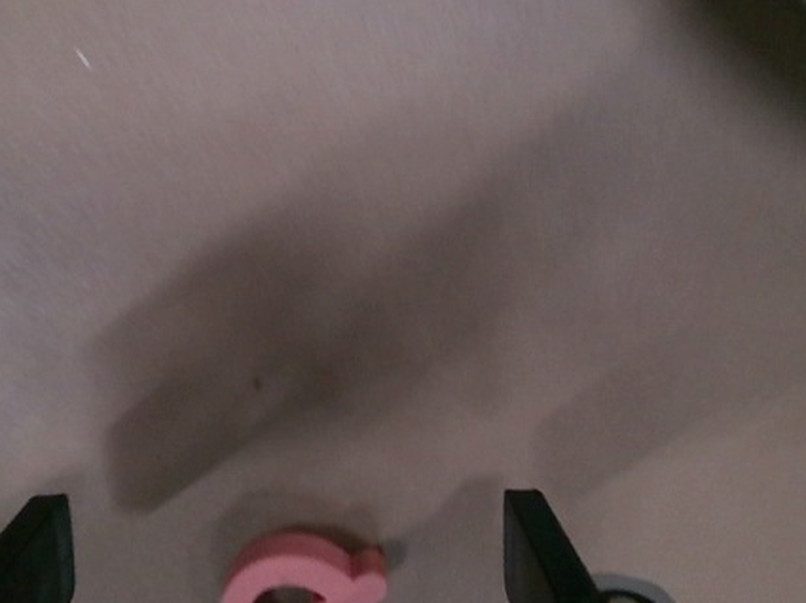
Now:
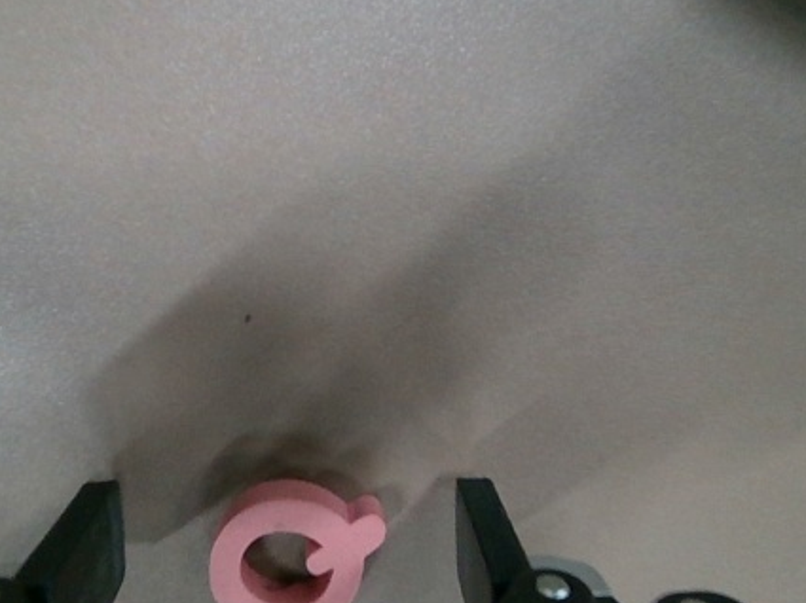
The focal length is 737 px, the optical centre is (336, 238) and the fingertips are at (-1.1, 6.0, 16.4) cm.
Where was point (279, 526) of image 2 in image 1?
[284, 579]
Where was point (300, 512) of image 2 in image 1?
[304, 568]
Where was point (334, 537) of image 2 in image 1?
[337, 591]
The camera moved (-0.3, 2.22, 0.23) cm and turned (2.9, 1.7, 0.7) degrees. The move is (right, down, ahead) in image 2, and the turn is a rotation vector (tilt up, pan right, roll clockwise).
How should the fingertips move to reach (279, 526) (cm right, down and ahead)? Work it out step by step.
Match in image 1: (284, 579)
Lens distortion: small
Corrected for the turn = (284, 579) rotated by (-2.9, -1.7, -0.7) degrees = (265, 627)
Parallax in y = 627 - 526 = 101 px
Pixels from centre = 627 - 238 = 389 px
Depth = (focal length · move down - pixels from centre · move ahead) / parallax = (737 · 2.22 - 389 · 0.23) / 101 = (1636.14 - 89.47) / 101 = 1546.67 / 101 = 15.3 cm
Right of the camera = (x - centre x) · depth / focal length = (279 - 336) · 15.3 / 737 = -1.2 cm
Down from the camera = (y - centre y) · depth / focal length = (526 - 238) · 15.3 / 737 = 6.0 cm
Offset = (right, down, depth) - fingertips = (-1.2, 6.0, 15.3) - (-1.1, 6.0, 16.4) = (-0.1, 0.0, -1.1) cm
If I closed now, would that point be between the fingertips? yes
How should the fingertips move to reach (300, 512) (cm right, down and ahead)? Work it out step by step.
Match in image 1: (304, 568)
Lens distortion: small
Corrected for the turn = (304, 568) rotated by (-2.9, -1.7, -0.7) degrees = (285, 615)
Parallax in y = 615 - 512 = 103 px
Pixels from centre = 615 - 238 = 377 px
Depth = (focal length · move down - pixels from centre · move ahead) / parallax = (737 · 2.22 - 377 · 0.23) / 103 = (1636.14 - 86.71) / 103 = 1549.43 / 103 = 15.0 cm
Right of the camera = (x - centre x) · depth / focal length = (300 - 336) · 15.0 / 737 = -0.7 cm
Down from the camera = (y - centre y) · depth / focal length = (512 - 238) · 15.0 / 737 = 5.6 cm
Offset = (right, down, depth) - fingertips = (-0.7, 5.6, 15.0) - (-1.1, 6.0, 16.4) = (0.4, -0.4, -1.4) cm
If I closed now, would that point be between the fingertips? yes
